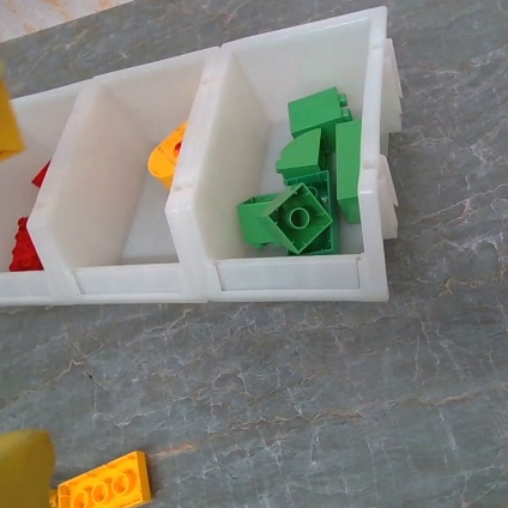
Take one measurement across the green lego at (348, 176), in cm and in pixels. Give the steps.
Physical size ≈ 6.8 cm
Edge pixels: (348, 122), (348, 221)
Size in the image = 221 − 122 = 99 px
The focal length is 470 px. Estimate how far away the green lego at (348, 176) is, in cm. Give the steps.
Distance = focal length × physical size / size in the image = 470 × 6.8 / 99 = 32.3 cm
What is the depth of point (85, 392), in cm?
35.2
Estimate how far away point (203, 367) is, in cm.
32.4
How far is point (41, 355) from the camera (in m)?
0.385
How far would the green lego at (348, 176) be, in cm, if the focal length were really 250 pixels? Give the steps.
Distance = focal length × physical size / size in the image = 250 × 6.8 / 99 = 17.2 cm
